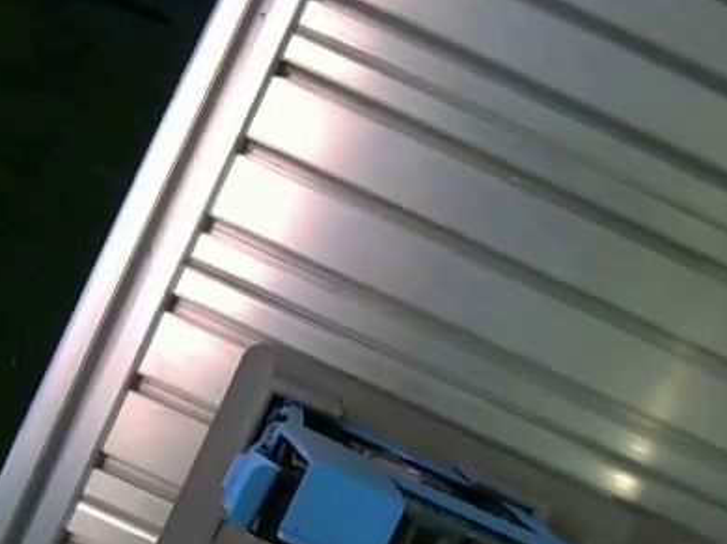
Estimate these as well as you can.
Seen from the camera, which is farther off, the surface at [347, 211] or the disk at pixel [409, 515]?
the surface at [347, 211]

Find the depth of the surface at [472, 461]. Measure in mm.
334 millimetres

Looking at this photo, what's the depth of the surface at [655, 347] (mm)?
349 millimetres

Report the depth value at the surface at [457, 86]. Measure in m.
0.349 metres

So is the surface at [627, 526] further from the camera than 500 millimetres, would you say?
no

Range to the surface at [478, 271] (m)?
0.344 metres

